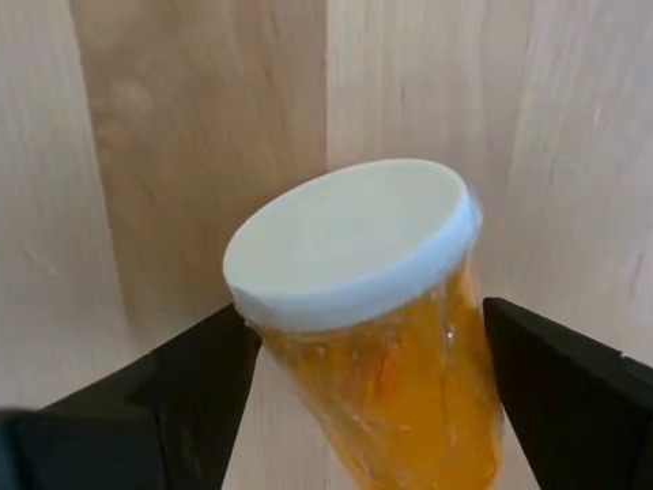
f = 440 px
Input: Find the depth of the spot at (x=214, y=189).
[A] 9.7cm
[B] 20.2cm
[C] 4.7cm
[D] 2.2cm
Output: A
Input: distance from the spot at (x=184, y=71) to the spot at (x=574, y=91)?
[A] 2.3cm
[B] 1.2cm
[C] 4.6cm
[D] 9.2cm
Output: D
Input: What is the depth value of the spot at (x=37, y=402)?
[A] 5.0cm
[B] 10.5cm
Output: B
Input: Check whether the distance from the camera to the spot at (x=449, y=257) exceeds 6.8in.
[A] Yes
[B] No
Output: B
